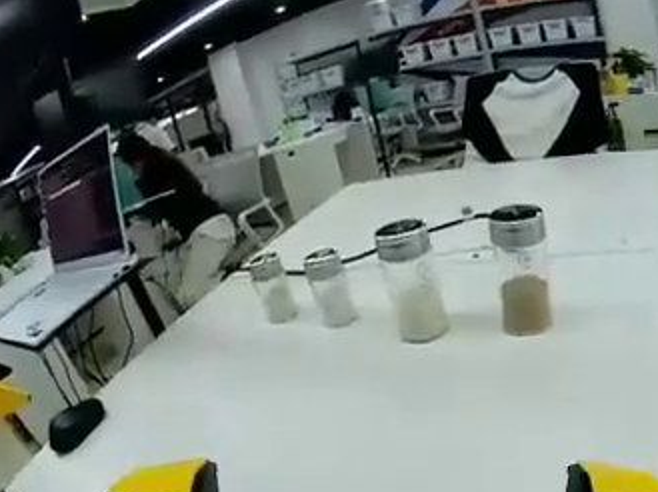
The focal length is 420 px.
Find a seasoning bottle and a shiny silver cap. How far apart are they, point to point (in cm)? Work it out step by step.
Seasoning bottle: at (403, 245), depth ≈ 41.3 cm
Shiny silver cap: at (519, 229), depth ≈ 37.7 cm
Offset across the image ≈ 10.8 cm
Depth offset = 41.3 - 37.7 = 3.6 cm
Distance = √(offset across the image² + depth offset²) = √(10.8² + 3.6²) = 11.4 cm
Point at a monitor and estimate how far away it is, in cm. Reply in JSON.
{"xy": [79, 185], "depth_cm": 64.7}
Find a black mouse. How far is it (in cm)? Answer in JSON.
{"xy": [73, 425], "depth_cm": 40.4}
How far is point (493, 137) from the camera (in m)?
1.238
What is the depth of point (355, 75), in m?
3.609
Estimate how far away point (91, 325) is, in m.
2.029
